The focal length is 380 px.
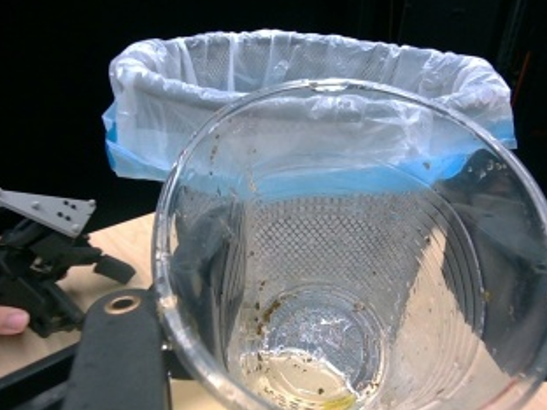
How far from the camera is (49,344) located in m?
0.388

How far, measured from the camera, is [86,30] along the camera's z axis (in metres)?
1.081

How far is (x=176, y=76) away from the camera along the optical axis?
0.945ft

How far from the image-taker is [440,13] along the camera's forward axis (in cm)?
147.7

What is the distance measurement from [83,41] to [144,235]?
802 millimetres

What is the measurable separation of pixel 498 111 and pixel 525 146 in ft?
6.535

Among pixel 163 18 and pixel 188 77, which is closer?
pixel 188 77

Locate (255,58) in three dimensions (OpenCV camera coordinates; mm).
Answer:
(-16, -133, 350)

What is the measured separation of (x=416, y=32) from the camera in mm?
1543

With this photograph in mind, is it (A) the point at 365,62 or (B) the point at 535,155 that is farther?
(B) the point at 535,155

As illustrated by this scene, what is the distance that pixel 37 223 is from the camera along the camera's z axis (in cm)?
34.5

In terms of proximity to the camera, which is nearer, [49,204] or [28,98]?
[49,204]

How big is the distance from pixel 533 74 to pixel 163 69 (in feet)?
6.786

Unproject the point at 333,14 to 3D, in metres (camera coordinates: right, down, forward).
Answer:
(0.239, -0.748, 1.476)

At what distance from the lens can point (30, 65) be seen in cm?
104.5

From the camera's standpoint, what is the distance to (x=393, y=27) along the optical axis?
1.584 meters

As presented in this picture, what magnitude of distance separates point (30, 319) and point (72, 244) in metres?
0.077

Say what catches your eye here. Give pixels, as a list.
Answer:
- cup (362, 249)
